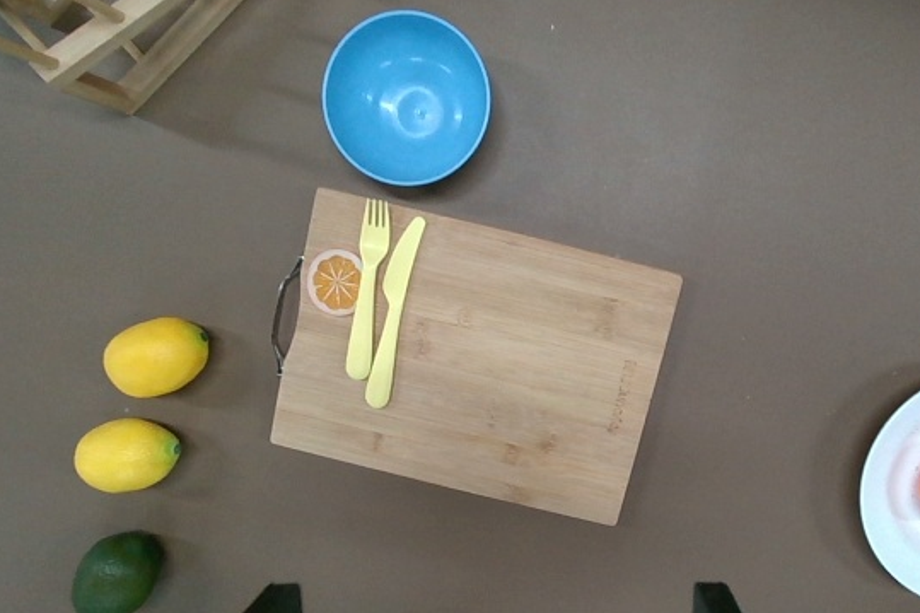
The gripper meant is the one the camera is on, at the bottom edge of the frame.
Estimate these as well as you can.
the cutting board at [533, 338] alignment move from the tool axis ... right by 3 millimeters, up by 33 millimeters
the cutting board at [533, 338] depth estimate ... 583 millimeters
